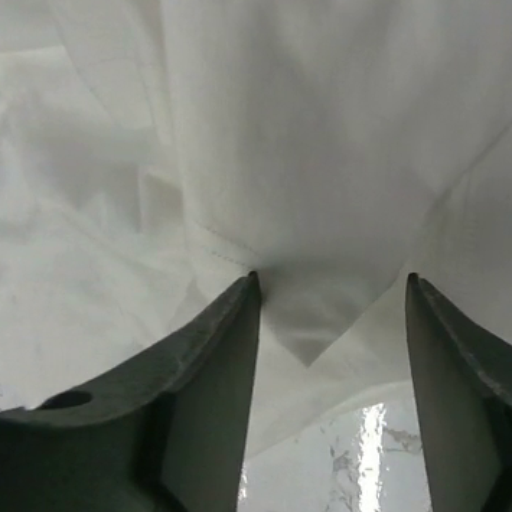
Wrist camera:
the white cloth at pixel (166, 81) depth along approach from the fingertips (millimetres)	60
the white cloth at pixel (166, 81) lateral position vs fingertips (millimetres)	50 to the left
